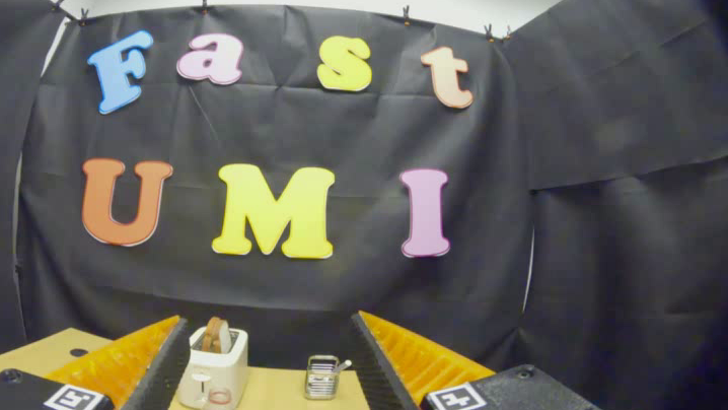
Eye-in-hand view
- Need depth of the white toaster at pixel <215, 368> from the camera.
a: 17cm b: 30cm c: 52cm
- c
- Looking at this photo, is pixel <328, 73> farther from the camera than the small metal cup at pixel <323, 376>?
a: No b: Yes
- b
- Ranking pixel <246, 325> and pixel <384, 407> by distance from the camera, which comes out farther?
a: pixel <246, 325> b: pixel <384, 407>
- a
- Does pixel <84, 77> lie farther from the camera than pixel <393, 1>?
a: Yes b: No
- b
- what depth is pixel <356, 134> at
a: 106cm b: 57cm
- a
- what depth is pixel <113, 97> at
a: 90cm b: 131cm
- a
